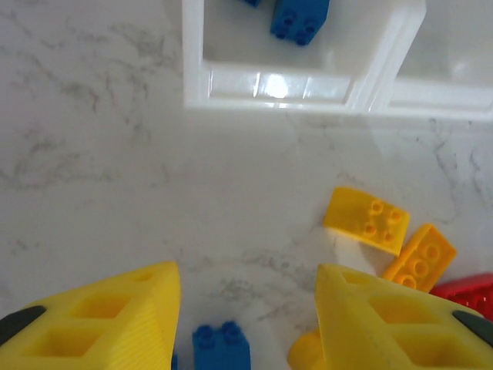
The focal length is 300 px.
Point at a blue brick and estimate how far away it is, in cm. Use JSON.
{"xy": [221, 348], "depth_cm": 17.0}
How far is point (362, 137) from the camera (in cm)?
23.9
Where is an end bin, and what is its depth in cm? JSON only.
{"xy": [269, 85], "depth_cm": 18.4}
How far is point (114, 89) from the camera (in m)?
0.203
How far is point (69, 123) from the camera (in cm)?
19.4
